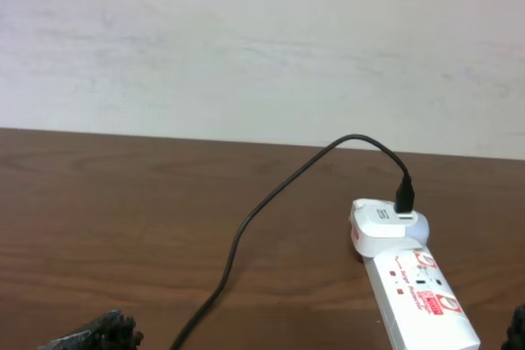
> Suppose the wrist-camera picture is spun 180 degrees. Of the white adapter near x=379, y=223 or the socket near x=419, y=295, which ends up closer to the image's top? Return JSON.
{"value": "the socket"}
> Ranked by vertical place in the image, with rank 1 nearest the top edge, which of the socket near x=419, y=295 or the white adapter near x=379, y=223 has the higher-numbered rank? Return JSON.
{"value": "the socket"}
